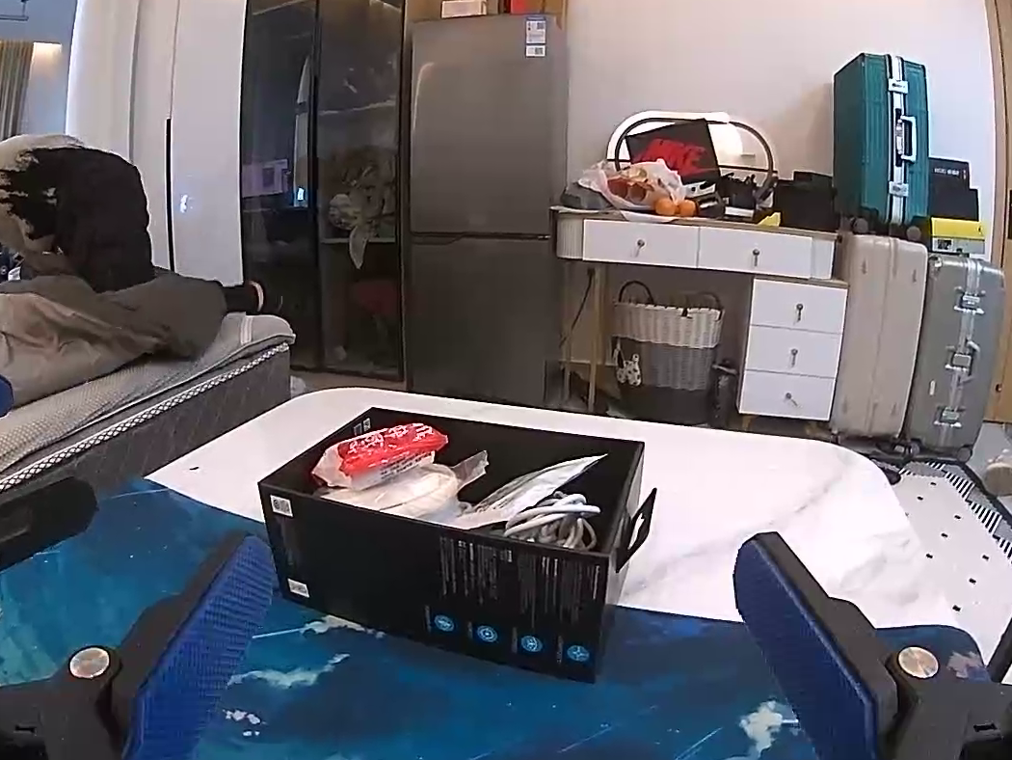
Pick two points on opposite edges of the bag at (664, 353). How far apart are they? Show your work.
Physical span ≈ 43.1 cm
Endpoints: (612, 346), (713, 361)
Span in pixels = √((713 - 612)² + (361 - 346)²) = 102 px
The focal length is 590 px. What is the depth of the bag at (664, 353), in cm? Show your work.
Distance = focal length × physical span / span in pixels = 590 × 43.1 / 102 = 249.3 cm
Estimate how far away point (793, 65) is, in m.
2.02
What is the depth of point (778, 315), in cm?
207.6
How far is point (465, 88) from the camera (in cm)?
205.3
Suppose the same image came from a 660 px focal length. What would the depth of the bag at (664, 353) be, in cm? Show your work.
Distance = focal length × physical span / span in pixels = 660 × 43.1 / 102 = 278.9 cm
